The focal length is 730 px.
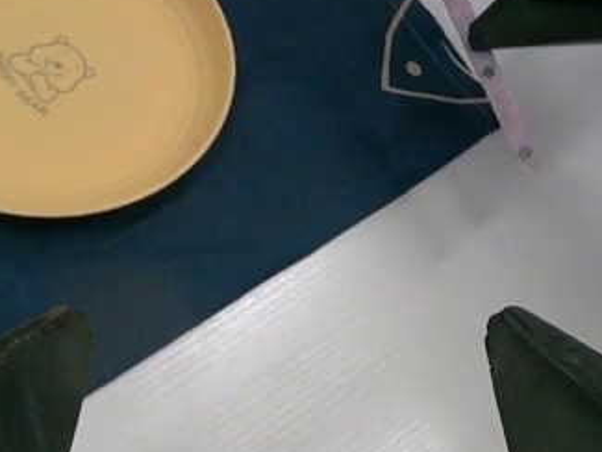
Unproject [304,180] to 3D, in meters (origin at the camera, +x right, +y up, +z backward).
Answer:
(0.002, 0.026, -0.424)

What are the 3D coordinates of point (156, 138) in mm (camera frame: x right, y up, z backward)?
(-78, 48, -396)

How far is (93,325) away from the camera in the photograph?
0.35 metres

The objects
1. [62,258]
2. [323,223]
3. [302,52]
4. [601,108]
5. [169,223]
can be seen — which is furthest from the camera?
[601,108]

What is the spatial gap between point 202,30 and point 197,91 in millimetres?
38

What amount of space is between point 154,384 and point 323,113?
0.19 metres

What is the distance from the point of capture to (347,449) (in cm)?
37.3

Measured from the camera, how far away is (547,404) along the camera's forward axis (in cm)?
10.9

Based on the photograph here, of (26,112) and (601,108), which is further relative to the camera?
(601,108)

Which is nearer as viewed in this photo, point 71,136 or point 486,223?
point 71,136

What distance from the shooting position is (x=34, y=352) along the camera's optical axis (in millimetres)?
121

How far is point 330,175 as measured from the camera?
17.00 inches

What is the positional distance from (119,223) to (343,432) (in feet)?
0.52

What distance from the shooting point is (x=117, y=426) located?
1.114 ft

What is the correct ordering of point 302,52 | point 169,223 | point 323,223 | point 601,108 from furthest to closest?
point 601,108 > point 302,52 > point 323,223 > point 169,223

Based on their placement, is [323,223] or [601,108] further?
[601,108]

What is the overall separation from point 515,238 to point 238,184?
0.607 ft

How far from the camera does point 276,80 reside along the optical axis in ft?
1.46

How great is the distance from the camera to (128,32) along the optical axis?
41.8 centimetres

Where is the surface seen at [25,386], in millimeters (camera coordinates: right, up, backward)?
(-45, -26, -117)

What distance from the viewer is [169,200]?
15.35 inches

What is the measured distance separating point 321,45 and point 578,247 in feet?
0.71

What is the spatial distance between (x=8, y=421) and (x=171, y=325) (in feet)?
0.84
